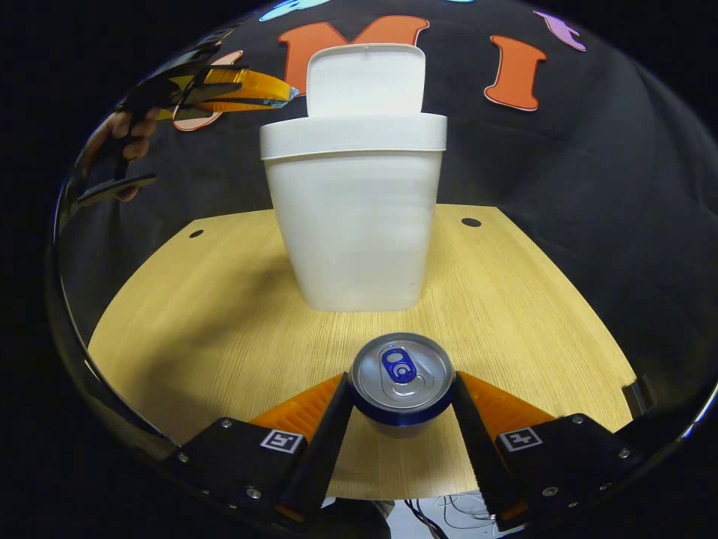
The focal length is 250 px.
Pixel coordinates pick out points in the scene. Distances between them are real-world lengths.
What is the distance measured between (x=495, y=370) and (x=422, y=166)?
271mm

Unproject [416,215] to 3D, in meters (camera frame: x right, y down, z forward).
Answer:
(0.059, -0.064, 0.240)

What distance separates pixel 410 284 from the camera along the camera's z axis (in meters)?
0.308

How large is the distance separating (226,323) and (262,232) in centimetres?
32.3

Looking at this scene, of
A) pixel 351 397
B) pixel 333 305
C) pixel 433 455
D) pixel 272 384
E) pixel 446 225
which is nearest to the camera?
pixel 351 397

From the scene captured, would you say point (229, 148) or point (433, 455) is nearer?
point (433, 455)

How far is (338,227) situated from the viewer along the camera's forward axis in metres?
0.254

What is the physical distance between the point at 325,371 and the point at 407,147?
0.936 ft

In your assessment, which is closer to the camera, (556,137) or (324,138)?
(324,138)

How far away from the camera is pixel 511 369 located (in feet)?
0.728

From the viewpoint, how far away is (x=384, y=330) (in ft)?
1.006

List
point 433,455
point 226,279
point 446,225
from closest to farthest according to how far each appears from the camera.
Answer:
point 433,455, point 226,279, point 446,225

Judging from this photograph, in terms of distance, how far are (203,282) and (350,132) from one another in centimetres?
44.1

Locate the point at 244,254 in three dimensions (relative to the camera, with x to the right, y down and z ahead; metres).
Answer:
(-0.264, -0.041, 0.504)

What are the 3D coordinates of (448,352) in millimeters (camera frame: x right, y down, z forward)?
(107, 116, 263)

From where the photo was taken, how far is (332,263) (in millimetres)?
290

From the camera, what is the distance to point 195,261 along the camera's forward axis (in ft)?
1.653

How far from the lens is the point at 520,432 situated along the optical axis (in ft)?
0.176

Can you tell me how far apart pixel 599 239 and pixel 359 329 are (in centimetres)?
68.4

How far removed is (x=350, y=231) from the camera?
25.6cm

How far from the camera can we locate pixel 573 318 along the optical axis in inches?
10.15

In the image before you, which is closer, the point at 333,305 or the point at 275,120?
the point at 333,305

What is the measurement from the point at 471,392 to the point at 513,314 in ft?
0.828
